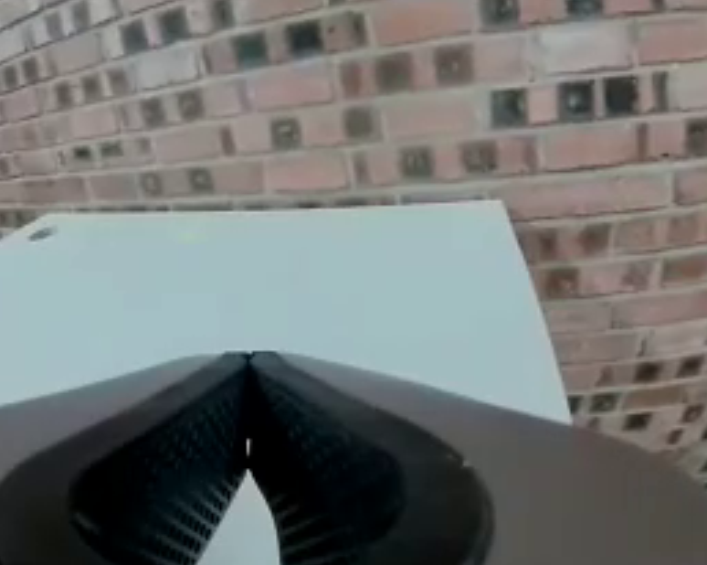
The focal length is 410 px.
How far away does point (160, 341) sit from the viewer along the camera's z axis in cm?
34.6

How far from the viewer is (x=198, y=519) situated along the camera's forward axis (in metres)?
0.098

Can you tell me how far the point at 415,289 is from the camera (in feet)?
1.262

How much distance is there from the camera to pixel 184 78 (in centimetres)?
50.0

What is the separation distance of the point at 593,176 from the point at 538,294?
18.1 cm

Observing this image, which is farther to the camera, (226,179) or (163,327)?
(226,179)

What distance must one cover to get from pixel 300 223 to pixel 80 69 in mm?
455

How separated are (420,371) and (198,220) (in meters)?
0.417

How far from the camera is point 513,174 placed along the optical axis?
1.685ft

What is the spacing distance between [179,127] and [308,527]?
1.919 ft

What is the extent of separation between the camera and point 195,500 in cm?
9.4

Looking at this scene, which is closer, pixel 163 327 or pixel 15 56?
pixel 163 327

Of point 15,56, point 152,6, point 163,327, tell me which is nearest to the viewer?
point 163,327

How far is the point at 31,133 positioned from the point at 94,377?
0.609 metres

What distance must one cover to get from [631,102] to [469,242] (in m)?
0.271

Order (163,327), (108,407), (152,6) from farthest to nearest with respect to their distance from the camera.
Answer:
(152,6) > (163,327) > (108,407)

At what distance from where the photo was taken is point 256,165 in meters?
0.562

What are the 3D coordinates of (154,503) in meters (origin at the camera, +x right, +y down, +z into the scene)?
(-0.037, 0.047, 0.077)

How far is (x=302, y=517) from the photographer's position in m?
0.101

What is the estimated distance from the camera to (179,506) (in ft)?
0.287

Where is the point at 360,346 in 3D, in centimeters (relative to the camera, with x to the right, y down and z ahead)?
(0.6, 4.9, 32.8)

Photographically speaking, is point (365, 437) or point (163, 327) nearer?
point (365, 437)

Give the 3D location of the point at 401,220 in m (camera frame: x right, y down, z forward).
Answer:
(0.059, -0.073, 0.506)
